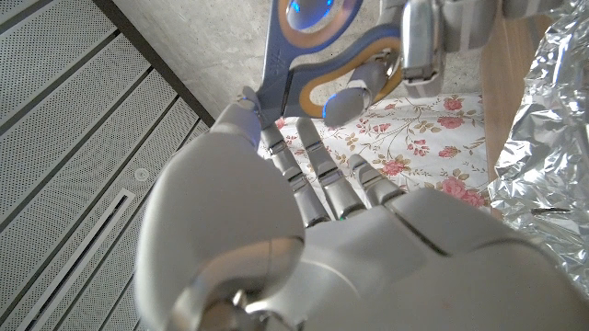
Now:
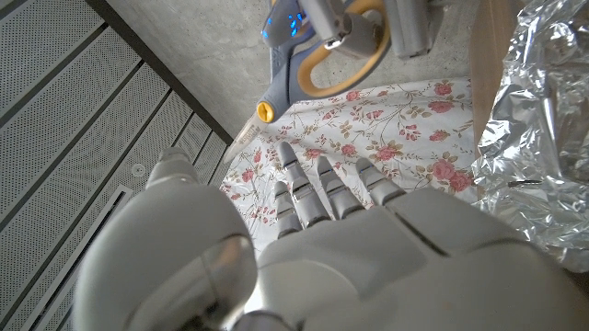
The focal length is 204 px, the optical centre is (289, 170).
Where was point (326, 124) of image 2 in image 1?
[331, 135]
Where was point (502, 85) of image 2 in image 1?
[523, 105]
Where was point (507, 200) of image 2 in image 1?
[531, 230]
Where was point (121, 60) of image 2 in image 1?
[129, 66]
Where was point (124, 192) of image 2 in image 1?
[126, 196]
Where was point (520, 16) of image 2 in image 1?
[548, 33]
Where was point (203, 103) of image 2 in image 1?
[209, 110]
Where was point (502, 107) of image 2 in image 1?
[523, 127]
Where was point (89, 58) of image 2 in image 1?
[99, 63]
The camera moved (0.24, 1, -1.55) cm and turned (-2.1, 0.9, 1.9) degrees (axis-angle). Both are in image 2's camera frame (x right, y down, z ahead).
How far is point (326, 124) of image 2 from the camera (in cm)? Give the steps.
In image 1: (331, 135)
Lens distortion: small
Corrected for the turn = (331, 135) rotated by (2.1, -0.9, -1.9) degrees = (327, 126)
Parallax in y = 126 - 124 = 2 px, too small to triangulate
Estimated depth: about 85.3 cm
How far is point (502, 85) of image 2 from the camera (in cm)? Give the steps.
In image 1: (523, 105)
Lens distortion: small, but non-square pixels can throw off triangulation
Estimated depth: about 29.5 cm
